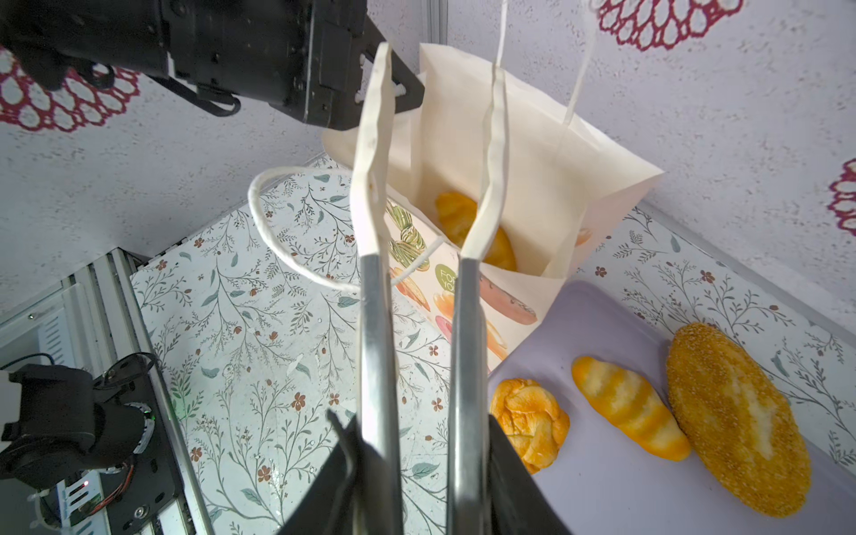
Prompt: how should u move the fingers to reach the lilac tray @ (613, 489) (side, height, depth)
Response: 8.1in right, 10.4in down, 4.7in forward

Prompt: How far to go forward till I'm level with the golden fake bread @ (732, 411)?
Response: 5.3in

Prompt: lateral delta fingertips to the golden fake bread @ (732, 411)
Response: 12.1in right

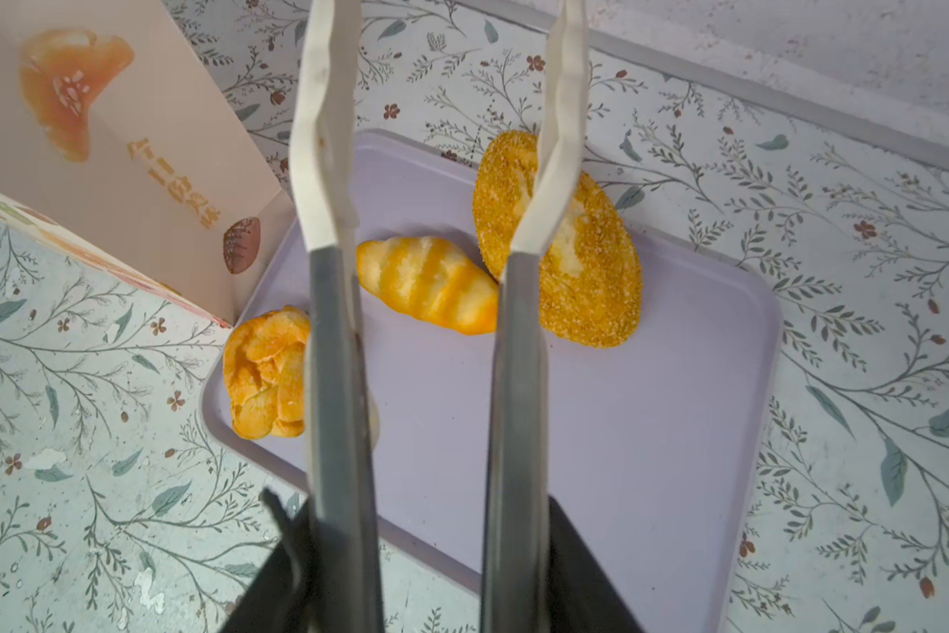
Prompt: How far to go forward till I'm level with the small oval loaf @ (421, 274)?
Response: 9.5in

Prompt: lateral delta fingertips to the small oval loaf @ (421, 274)
Response: 0.2in left

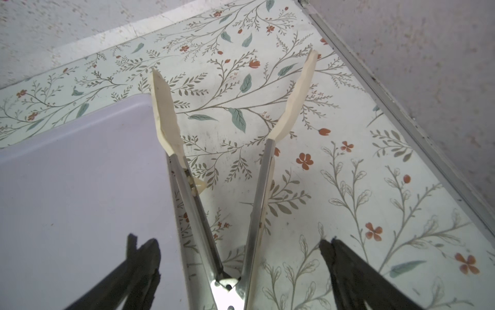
Prompt: How far to go forward till I'm level with the lilac tray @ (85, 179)?
Response: 4.4in

Prompt: lateral delta fingertips to the lilac tray
Response: 7.5in left

